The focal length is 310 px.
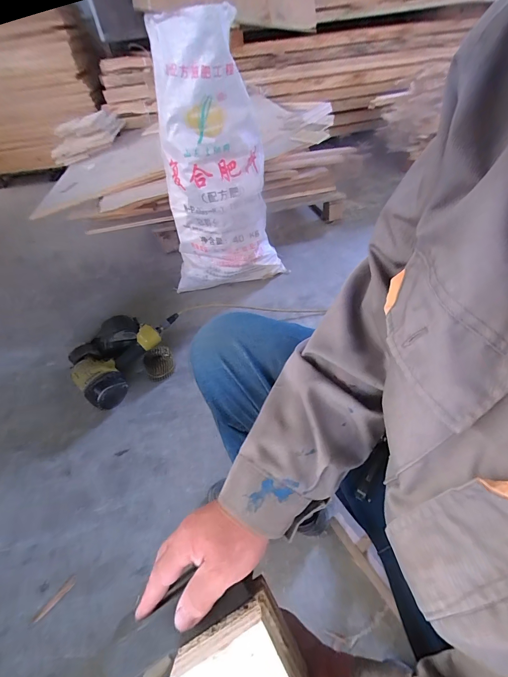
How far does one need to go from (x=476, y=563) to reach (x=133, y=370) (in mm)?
978

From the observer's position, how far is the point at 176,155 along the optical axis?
0.926 metres

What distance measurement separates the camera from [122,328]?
1.047 m

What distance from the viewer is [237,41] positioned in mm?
1998

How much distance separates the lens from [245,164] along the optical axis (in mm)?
1016

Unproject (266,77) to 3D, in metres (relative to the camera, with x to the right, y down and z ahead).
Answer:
(0.087, -1.784, 2.105)

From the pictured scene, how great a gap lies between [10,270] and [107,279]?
0.501 metres

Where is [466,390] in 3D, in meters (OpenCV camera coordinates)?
(0.134, 0.032, 0.195)

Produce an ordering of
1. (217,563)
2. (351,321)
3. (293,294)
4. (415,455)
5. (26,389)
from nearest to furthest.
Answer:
(415,455) < (217,563) < (351,321) < (26,389) < (293,294)

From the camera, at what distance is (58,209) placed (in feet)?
4.337

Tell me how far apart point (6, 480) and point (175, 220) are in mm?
959

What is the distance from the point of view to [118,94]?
1.841 meters

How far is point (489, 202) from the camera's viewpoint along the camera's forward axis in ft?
0.522

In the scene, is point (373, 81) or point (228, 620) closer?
point (228, 620)

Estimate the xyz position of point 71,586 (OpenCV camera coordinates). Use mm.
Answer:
(-384, 523, 661)

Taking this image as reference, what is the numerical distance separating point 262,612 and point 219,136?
40.72 inches

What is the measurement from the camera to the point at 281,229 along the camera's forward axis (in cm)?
164.2

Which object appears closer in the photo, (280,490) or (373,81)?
(280,490)

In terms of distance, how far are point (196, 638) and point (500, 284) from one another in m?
0.368

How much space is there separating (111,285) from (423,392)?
1454mm

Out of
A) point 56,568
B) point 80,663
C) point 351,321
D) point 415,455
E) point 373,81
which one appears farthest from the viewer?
point 373,81

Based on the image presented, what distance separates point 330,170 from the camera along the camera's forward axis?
1492mm

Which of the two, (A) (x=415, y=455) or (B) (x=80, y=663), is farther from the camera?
(B) (x=80, y=663)
